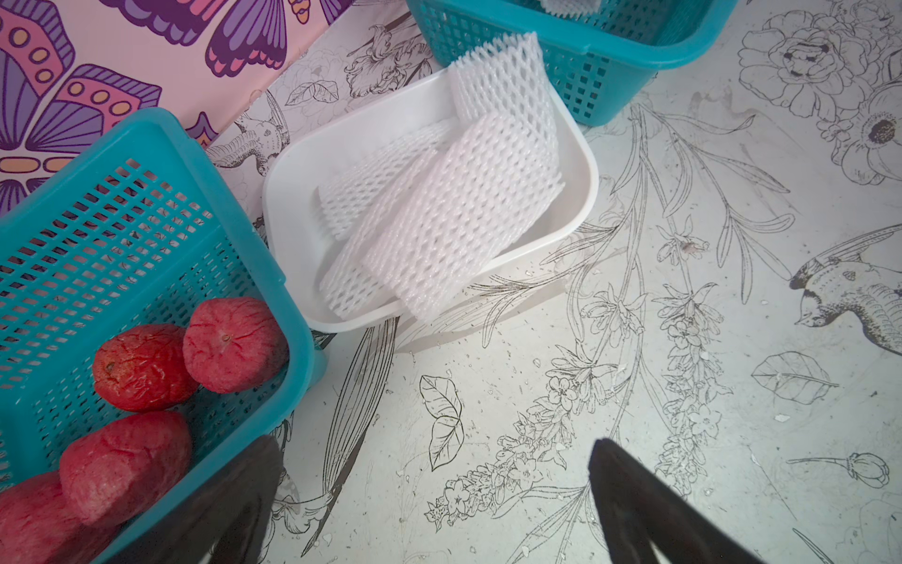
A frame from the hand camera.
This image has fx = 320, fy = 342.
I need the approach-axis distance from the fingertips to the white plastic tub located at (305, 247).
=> Approx. 0.203 meters.
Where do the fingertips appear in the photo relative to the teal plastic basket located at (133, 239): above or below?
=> Below.
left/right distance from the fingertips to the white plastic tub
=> 0.117 meters to the left.
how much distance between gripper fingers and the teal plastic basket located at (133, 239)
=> Approx. 0.353 meters.
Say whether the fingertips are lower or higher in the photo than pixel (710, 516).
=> Higher.
